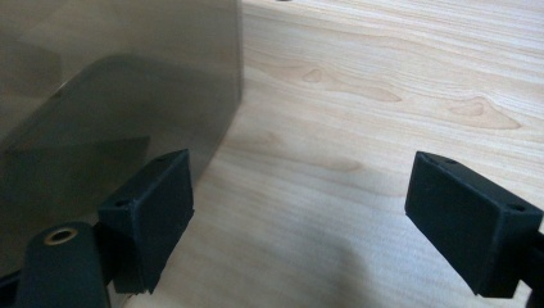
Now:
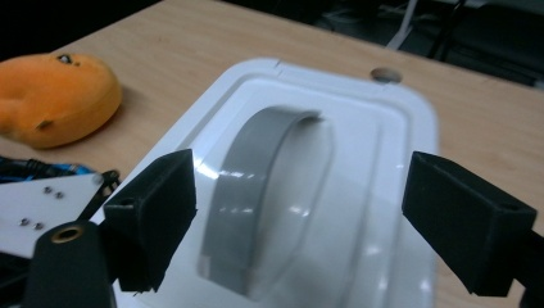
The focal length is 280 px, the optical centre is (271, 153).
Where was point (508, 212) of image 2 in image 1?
on the gripper
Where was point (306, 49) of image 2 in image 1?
out of view
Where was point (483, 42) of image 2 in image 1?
out of view
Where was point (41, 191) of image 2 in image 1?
out of view
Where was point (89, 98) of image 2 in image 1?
out of view
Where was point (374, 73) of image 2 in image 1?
out of view
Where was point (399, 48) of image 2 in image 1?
out of view
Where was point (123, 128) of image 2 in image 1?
out of view
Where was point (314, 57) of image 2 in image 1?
out of view
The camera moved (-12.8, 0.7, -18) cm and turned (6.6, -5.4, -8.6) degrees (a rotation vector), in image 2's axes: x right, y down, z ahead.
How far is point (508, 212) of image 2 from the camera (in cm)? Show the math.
Match in image 1: it moves with the camera, so can't triangulate
Depth by eye ≈ 6.2 cm
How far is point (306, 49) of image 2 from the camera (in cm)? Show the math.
Match in image 1: out of view, so can't triangulate
Depth by eye ≈ 50.7 cm
